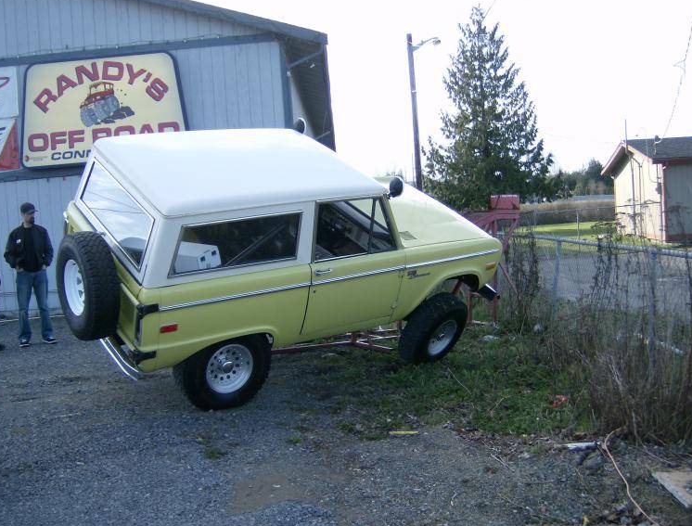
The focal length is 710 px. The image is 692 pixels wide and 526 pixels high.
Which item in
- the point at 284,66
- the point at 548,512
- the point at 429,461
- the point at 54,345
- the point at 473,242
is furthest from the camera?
the point at 284,66

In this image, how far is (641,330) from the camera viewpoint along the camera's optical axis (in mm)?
5740

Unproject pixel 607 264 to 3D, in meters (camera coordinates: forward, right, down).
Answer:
(6.73, 2.47, 0.02)

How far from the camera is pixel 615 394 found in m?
5.40

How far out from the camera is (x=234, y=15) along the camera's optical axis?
11778 millimetres

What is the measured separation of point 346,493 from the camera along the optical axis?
469cm

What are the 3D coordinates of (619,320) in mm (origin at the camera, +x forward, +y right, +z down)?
(6126, 2349, 494)

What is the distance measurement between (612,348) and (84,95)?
385 inches

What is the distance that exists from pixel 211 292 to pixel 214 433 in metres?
1.14

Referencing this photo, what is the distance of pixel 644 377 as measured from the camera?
17.6 feet

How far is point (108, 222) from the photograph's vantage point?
6.18 meters

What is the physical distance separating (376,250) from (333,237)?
42 centimetres

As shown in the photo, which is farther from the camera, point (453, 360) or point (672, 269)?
point (453, 360)

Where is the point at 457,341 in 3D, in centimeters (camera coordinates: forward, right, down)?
(838, 132, 93)

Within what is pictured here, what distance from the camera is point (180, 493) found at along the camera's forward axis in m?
4.68

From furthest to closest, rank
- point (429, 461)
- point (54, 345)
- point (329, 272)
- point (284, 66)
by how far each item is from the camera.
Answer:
point (284, 66) > point (54, 345) > point (329, 272) > point (429, 461)

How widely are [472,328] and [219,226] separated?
182 inches

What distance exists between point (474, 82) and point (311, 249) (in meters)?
36.4

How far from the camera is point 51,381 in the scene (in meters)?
7.39

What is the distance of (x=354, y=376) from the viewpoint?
24.0ft

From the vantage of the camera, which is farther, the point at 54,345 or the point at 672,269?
the point at 54,345

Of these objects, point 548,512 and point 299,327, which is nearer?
point 548,512

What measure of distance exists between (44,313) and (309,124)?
1454cm
